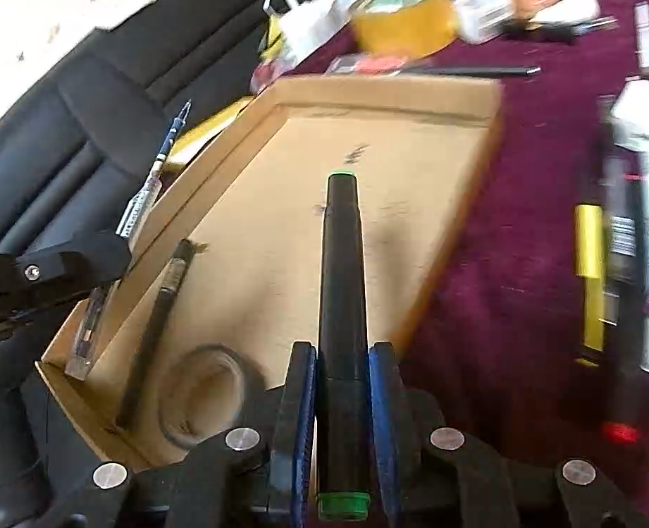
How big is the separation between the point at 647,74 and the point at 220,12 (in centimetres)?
119.5

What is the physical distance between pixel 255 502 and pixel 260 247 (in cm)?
22.3

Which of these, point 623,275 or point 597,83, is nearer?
point 623,275

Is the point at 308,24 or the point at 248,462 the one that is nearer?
the point at 248,462

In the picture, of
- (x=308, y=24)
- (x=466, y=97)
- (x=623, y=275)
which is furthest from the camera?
(x=308, y=24)

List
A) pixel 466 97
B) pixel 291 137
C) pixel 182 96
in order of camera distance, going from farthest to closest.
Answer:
pixel 182 96, pixel 291 137, pixel 466 97

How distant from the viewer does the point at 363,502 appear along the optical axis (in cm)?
9.2

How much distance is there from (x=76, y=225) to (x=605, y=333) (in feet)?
3.670

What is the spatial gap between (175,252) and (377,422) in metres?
0.240

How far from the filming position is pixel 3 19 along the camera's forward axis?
0.866 metres

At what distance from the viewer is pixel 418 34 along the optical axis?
355mm

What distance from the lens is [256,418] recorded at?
0.293 ft

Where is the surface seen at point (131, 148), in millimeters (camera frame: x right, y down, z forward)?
(-506, -295, 1020)

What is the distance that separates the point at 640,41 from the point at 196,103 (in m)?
1.074

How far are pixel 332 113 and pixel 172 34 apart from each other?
3.199 feet

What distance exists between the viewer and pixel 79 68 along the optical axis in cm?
94.0

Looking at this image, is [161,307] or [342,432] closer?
[342,432]

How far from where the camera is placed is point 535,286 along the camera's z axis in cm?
19.9

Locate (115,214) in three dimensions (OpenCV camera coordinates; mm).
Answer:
(-536, -121, 1014)

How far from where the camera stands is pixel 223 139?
0.333m

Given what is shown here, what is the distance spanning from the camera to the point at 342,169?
0.989 ft

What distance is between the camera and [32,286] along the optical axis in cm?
12.1

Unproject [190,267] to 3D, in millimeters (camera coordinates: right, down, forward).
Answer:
(-95, 3, 297)
